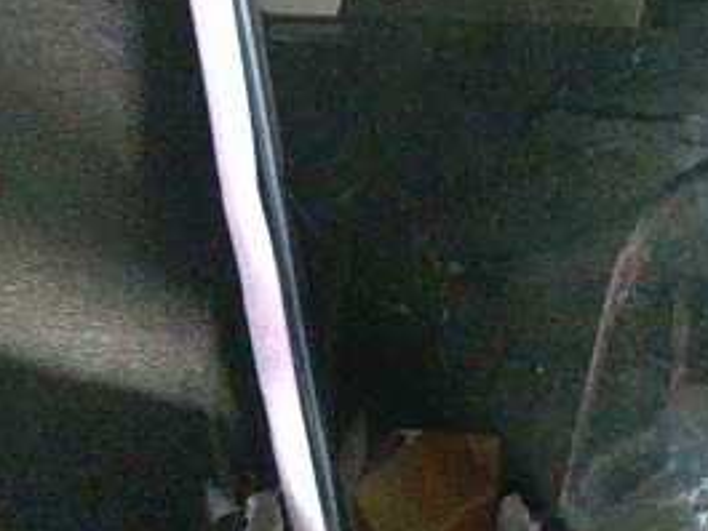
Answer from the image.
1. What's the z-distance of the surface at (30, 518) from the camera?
I'd say 3.4in.
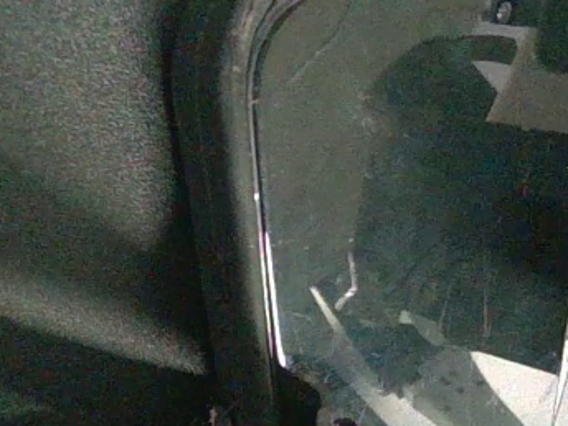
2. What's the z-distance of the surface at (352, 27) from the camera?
I'd say 3.3in.
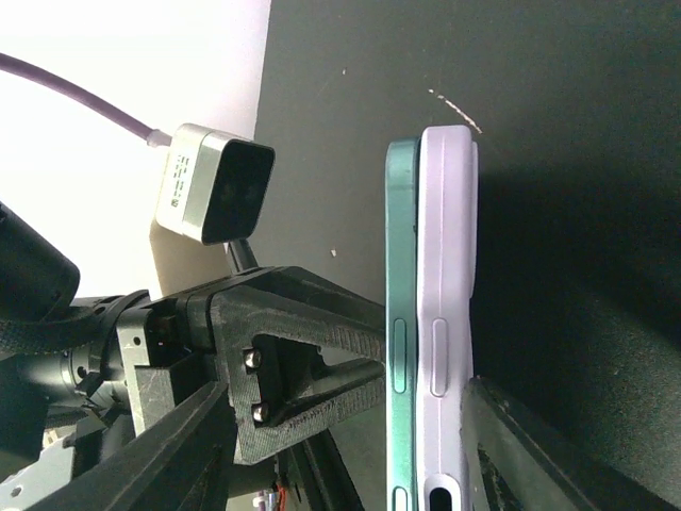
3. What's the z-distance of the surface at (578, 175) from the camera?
I'd say 4.7in.
